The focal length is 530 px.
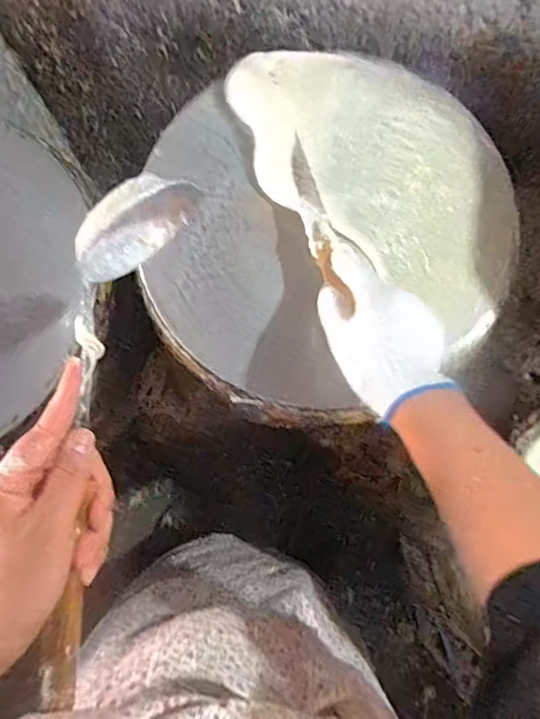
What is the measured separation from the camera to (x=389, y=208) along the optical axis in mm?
545

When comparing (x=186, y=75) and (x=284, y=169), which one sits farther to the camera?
(x=186, y=75)

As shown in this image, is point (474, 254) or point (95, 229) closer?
point (95, 229)

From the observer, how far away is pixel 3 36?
73.2 cm

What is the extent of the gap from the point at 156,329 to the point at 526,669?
41.9 centimetres

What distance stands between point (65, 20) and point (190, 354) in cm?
50.6

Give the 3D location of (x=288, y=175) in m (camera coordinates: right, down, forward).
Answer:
(0.019, -0.184, 0.527)

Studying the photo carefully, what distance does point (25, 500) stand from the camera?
1.036ft

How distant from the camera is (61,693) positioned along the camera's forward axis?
324 millimetres

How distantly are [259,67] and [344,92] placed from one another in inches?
3.78

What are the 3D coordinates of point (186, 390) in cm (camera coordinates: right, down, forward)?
(-14.2, 5.2, 89.5)

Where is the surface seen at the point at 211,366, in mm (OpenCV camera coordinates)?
(-58, 7, 524)

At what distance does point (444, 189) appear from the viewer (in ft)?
1.811

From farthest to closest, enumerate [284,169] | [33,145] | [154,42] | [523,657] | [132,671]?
[154,42]
[33,145]
[284,169]
[132,671]
[523,657]

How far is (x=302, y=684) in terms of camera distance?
0.421 metres

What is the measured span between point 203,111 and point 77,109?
16.62 inches

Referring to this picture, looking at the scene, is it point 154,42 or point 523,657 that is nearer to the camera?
point 523,657

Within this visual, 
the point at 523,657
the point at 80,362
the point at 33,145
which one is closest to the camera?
the point at 523,657

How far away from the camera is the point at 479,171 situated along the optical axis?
1.819 ft

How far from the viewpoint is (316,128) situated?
1.818 ft

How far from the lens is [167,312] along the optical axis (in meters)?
0.537

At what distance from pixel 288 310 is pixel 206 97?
25.7cm
